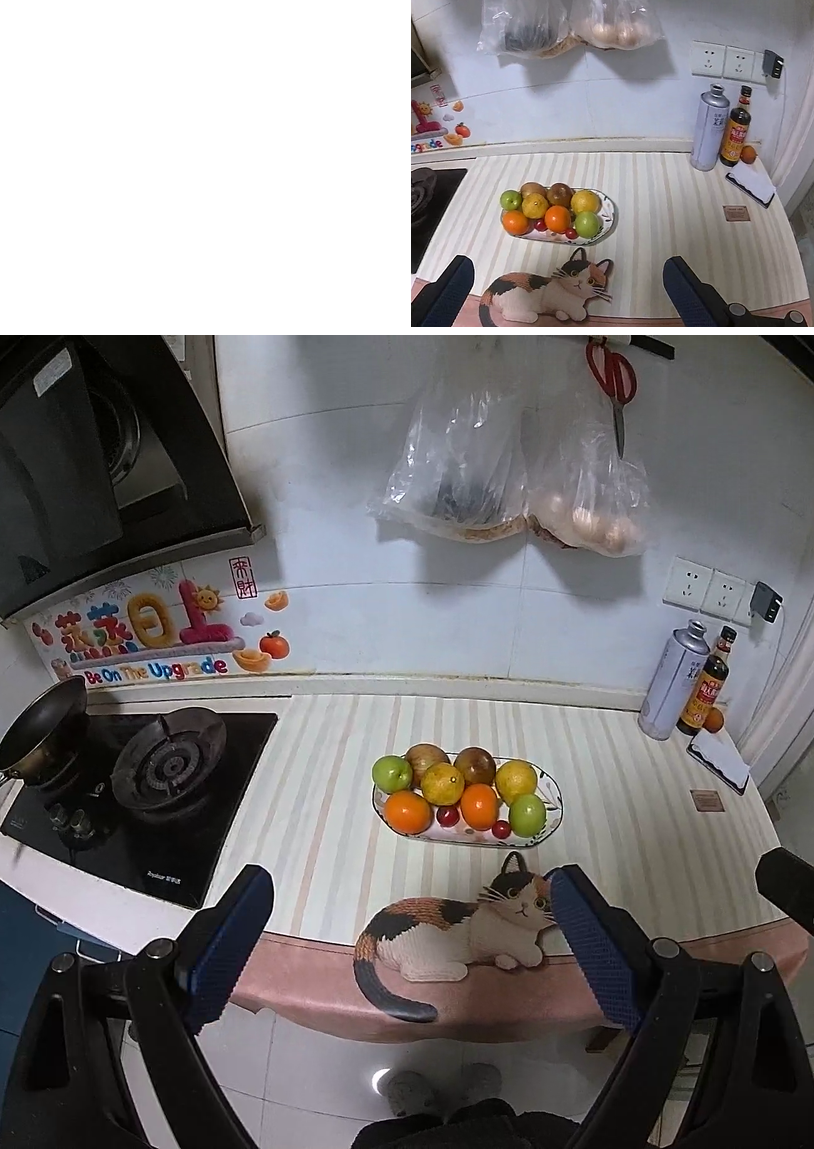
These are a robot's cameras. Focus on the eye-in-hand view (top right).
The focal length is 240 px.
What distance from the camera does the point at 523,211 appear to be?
50.0 cm

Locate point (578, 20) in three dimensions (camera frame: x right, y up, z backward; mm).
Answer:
(-56, 301, -440)

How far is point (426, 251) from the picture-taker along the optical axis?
0.474 metres

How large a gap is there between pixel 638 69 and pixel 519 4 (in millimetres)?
321

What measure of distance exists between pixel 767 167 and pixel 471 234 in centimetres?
94.7

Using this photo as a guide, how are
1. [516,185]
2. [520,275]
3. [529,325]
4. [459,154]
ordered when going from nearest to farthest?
[529,325]
[520,275]
[516,185]
[459,154]

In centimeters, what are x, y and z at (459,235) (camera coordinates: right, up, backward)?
(-39.7, -18.5, -52.1)

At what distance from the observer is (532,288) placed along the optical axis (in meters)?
0.428

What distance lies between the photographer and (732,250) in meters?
0.484

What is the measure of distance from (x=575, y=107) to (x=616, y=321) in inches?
21.16

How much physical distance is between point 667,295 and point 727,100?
1.530 ft

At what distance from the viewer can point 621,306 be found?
0.405m

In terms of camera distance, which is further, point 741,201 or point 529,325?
point 741,201

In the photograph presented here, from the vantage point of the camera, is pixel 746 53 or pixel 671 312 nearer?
pixel 671 312

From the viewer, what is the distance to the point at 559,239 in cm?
50.6

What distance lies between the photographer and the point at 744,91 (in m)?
0.544

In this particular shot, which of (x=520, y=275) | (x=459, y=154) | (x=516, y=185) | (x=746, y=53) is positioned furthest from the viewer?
(x=459, y=154)

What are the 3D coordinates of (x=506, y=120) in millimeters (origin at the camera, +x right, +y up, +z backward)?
(-316, 138, -678)

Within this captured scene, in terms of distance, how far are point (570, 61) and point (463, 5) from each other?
319 mm

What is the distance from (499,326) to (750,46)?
2.850ft

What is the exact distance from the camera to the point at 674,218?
55.7 cm

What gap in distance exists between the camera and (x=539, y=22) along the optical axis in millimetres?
406

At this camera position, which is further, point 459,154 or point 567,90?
point 459,154
